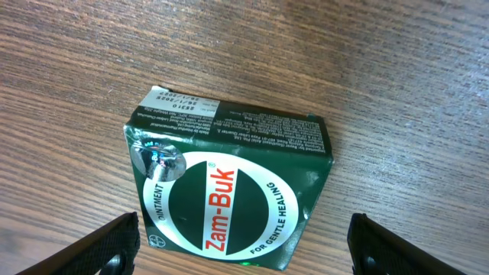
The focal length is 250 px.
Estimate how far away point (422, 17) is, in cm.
6.7
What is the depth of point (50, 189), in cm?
13.7
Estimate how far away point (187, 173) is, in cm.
7.5
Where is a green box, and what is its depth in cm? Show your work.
Location: (231, 159)
Opposite edges: (132, 162), (317, 198)
Span in the image = √((317 - 132)² + (198 - 162)²) = 188 px
True span ≈ 5.8 cm
Depth = focal length · true span / span in the image = 250 · 5.8 / 188 = 7.7 cm
